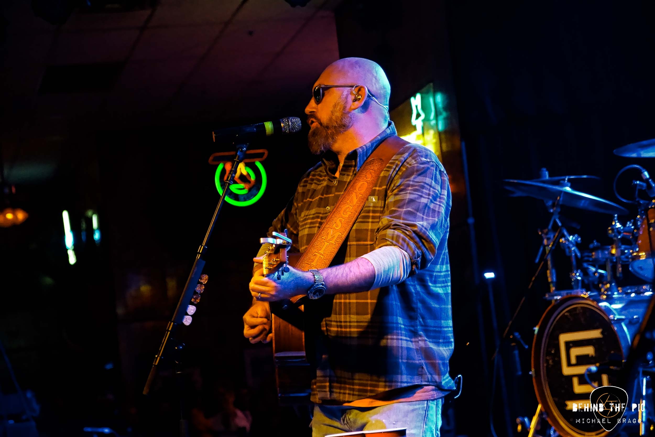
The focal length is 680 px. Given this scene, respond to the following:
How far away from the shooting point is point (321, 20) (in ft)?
24.0

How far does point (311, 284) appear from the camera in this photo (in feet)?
6.09

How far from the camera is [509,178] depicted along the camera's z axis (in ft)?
16.8

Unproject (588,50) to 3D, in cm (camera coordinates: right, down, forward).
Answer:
(183, -118, 481)

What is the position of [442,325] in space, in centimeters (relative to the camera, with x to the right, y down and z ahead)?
(38, 35, 224)

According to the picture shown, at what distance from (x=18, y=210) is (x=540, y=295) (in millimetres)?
12686

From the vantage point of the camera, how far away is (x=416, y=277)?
2219 millimetres

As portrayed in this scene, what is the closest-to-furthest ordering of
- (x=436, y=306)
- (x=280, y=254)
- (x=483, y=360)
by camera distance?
(x=280, y=254)
(x=436, y=306)
(x=483, y=360)

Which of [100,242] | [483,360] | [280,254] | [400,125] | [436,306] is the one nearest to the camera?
[280,254]

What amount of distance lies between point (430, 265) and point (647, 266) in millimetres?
2558

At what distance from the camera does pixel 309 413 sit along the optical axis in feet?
8.42

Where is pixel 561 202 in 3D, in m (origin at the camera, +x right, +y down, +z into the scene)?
(1.51, -0.10, 4.41)

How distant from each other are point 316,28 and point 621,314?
475 centimetres

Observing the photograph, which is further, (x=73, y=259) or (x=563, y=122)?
(x=73, y=259)

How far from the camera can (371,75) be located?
103 inches

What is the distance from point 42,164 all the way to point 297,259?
12029 millimetres

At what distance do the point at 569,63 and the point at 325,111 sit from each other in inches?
115

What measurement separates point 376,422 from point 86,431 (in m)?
6.59

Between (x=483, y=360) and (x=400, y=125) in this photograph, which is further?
(x=400, y=125)

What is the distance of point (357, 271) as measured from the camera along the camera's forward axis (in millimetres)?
1901

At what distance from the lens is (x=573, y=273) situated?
4574 millimetres

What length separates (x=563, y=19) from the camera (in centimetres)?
490

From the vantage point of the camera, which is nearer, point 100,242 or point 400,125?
point 400,125
